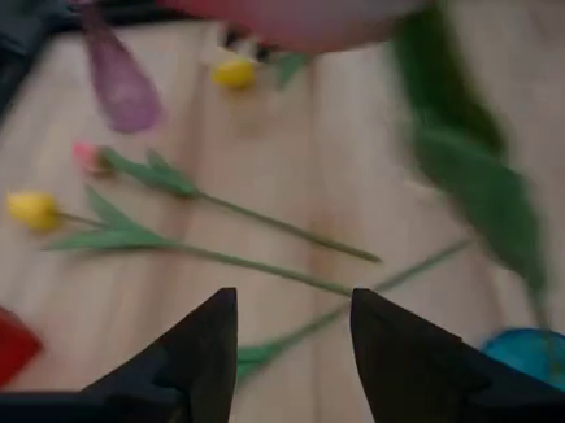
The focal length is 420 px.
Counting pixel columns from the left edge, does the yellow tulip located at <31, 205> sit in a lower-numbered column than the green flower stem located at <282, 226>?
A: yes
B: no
A
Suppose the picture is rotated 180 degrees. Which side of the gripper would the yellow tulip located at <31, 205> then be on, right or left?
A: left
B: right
B
